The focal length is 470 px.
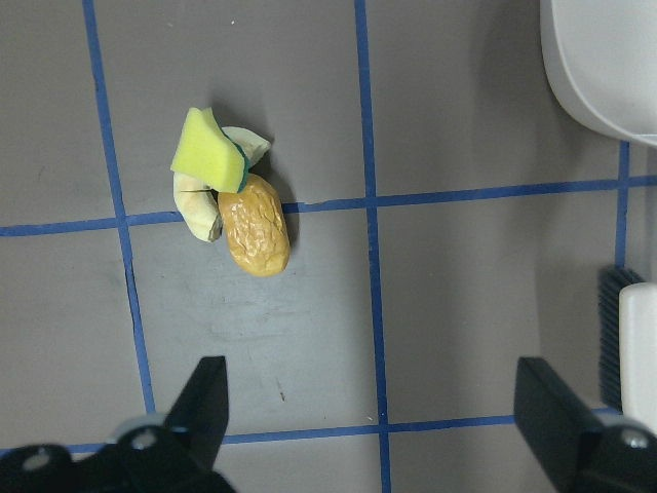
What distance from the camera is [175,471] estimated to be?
88 millimetres

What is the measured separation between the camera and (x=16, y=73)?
0.431 m

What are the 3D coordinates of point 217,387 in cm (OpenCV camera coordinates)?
(-3.0, 3.7, 12.4)

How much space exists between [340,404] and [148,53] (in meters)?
0.378

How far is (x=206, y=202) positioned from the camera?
1.389ft

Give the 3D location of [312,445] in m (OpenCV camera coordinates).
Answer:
(-0.021, 0.203, 0.481)

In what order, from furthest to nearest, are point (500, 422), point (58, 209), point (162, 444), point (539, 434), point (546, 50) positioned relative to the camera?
point (500, 422) > point (58, 209) > point (546, 50) > point (539, 434) > point (162, 444)

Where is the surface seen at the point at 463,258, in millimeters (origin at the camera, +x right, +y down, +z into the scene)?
(126, 12, 457)

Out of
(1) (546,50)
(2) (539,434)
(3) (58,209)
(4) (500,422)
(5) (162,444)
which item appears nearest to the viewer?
(5) (162,444)

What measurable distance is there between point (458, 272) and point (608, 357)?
174mm

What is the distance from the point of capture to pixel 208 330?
466 mm

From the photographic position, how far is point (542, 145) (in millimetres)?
443

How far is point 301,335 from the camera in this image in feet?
1.531

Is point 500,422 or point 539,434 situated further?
point 500,422

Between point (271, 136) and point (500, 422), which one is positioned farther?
point (500, 422)

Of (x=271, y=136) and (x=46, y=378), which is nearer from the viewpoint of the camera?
(x=271, y=136)

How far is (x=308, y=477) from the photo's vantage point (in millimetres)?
486

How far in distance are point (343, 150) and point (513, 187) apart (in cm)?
16.5

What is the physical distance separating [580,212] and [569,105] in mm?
103

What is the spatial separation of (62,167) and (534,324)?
47.5 cm

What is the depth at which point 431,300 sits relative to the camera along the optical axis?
46.3cm

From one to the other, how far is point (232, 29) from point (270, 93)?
2.57 inches

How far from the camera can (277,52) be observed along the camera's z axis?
16.91 inches
